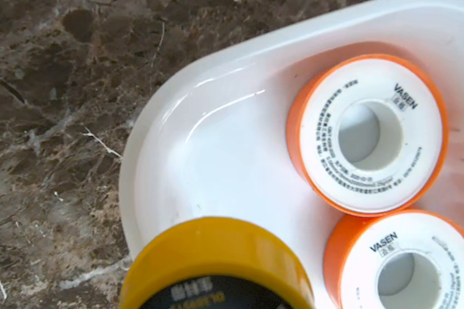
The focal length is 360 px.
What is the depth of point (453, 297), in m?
0.173
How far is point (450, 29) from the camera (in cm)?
13.7
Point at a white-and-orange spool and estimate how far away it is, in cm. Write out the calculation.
Position in the image: (366, 121)
Endpoints: (314, 189), (427, 76)
Apparent size = sqrt((427 - 314)^2 + (189 - 76)^2) = 160 px
Actual size: about 7.2 cm
Depth = focal length * actual size / apparent size = 360 * 7.2 / 160 = 16.2 cm
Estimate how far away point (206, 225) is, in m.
0.091
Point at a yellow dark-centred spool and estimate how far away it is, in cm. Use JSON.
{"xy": [217, 271], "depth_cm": 7.8}
